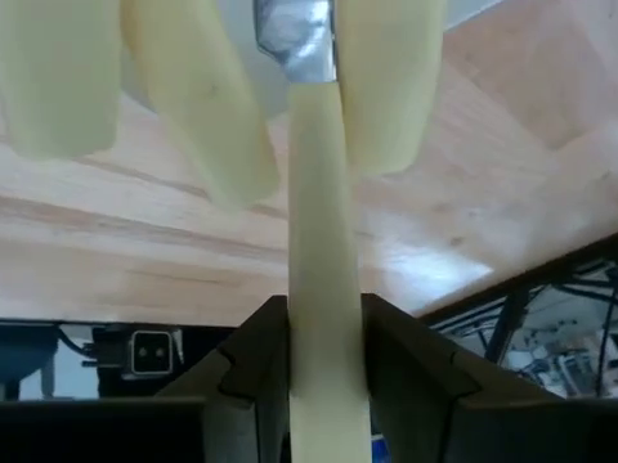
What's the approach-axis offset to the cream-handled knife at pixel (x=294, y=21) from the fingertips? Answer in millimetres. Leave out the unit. 17
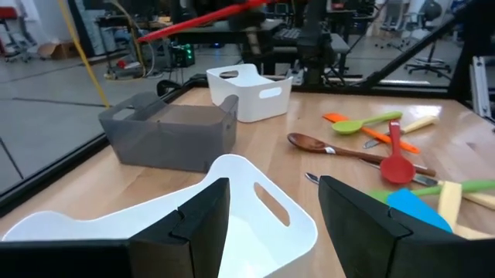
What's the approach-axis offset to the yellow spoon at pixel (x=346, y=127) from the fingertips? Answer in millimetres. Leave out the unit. 359
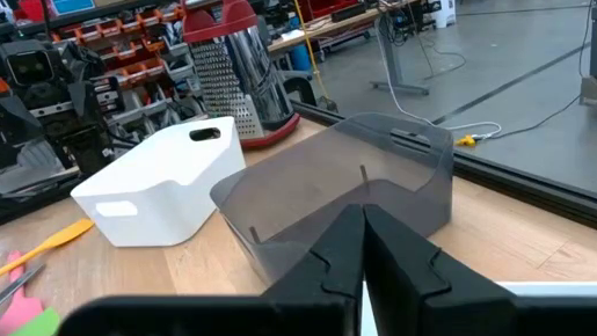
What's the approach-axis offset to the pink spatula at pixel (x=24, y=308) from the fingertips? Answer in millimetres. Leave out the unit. 207
